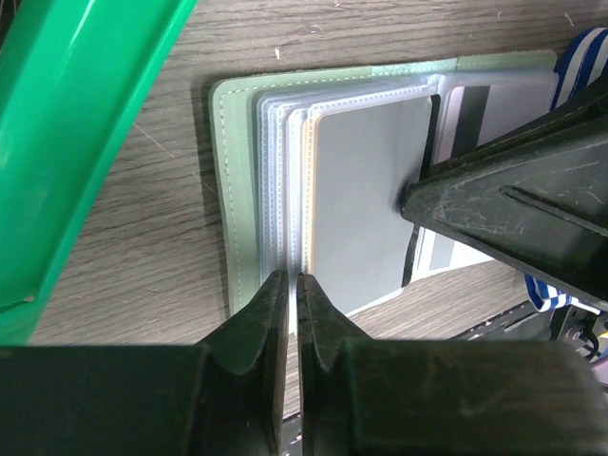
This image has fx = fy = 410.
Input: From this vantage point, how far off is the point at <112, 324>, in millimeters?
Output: Looks like 136 millimeters.
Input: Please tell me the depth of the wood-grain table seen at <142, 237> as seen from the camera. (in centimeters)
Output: Approximately 12.8 centimeters.
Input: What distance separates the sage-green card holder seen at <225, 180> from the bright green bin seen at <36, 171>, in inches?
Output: Roughly 2.5 inches.
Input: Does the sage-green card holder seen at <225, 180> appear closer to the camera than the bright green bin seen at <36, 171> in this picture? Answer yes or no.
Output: no
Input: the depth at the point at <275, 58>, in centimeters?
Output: About 12.5 centimeters.
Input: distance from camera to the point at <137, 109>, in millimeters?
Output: It's roughly 83 millimeters from the lens.
